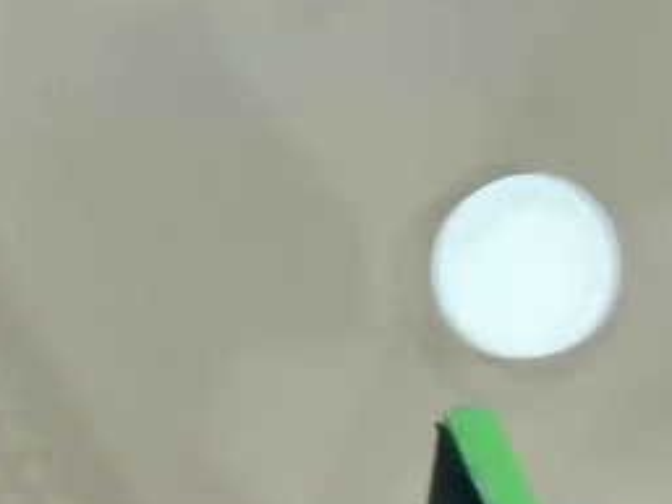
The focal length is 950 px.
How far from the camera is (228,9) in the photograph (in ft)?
0.932

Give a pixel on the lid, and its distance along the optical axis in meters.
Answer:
(524,267), 0.280 meters

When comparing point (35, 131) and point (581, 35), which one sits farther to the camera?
point (581, 35)

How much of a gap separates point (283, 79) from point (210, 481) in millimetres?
123

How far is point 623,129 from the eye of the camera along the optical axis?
29.5cm

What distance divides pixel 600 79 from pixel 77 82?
6.53 inches

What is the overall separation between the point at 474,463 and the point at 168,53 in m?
0.193

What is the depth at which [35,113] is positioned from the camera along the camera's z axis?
0.901ft

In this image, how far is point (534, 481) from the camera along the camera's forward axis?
0.927 ft

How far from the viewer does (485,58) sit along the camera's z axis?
292 mm

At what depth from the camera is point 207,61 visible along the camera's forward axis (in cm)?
28.2

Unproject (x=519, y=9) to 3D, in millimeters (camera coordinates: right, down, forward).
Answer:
(60, -77, 295)

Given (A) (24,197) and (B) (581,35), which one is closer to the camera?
(A) (24,197)

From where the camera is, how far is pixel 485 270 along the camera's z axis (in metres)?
0.278

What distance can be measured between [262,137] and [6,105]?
0.261ft

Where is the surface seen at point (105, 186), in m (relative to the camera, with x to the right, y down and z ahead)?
(-0.068, -0.019, 0.275)

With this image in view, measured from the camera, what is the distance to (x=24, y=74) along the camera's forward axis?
0.275m
